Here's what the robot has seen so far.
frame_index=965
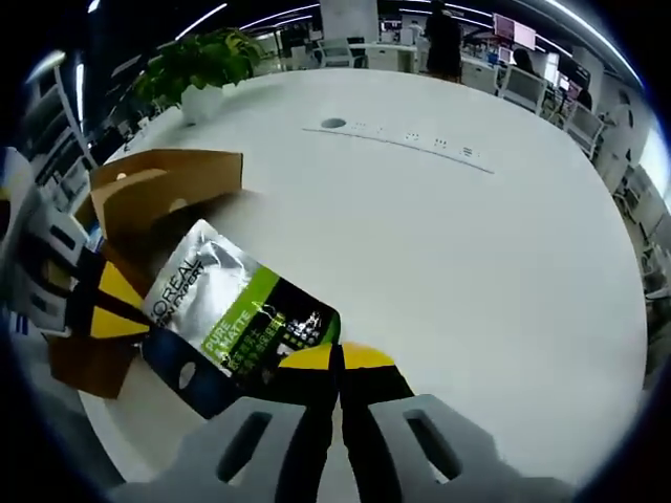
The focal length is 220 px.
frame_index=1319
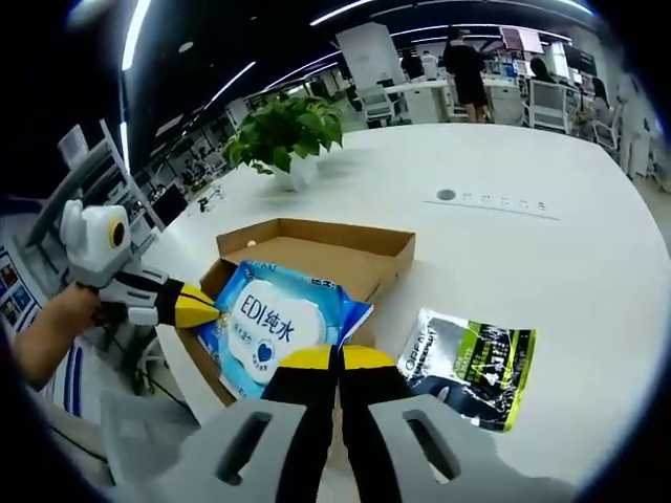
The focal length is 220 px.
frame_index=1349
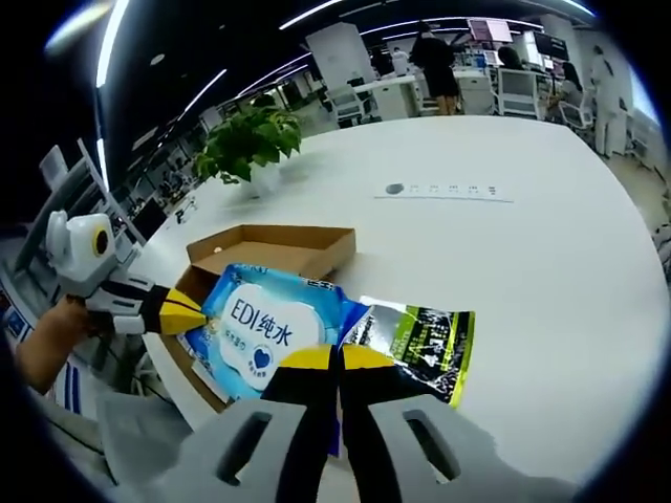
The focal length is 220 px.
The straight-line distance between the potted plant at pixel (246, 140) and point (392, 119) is 2720 mm.
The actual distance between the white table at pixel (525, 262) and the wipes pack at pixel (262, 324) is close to 334 mm.
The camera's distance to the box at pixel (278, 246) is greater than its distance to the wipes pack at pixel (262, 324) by 279 mm.
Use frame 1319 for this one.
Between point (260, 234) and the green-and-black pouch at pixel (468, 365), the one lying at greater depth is point (260, 234).
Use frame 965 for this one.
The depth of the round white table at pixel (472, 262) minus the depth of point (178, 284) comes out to 26 mm.
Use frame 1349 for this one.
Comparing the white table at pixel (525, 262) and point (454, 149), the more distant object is point (454, 149).
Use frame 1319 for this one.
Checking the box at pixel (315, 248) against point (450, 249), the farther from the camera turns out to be the box at pixel (315, 248).
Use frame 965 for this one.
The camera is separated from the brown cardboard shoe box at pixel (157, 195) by 128 mm.
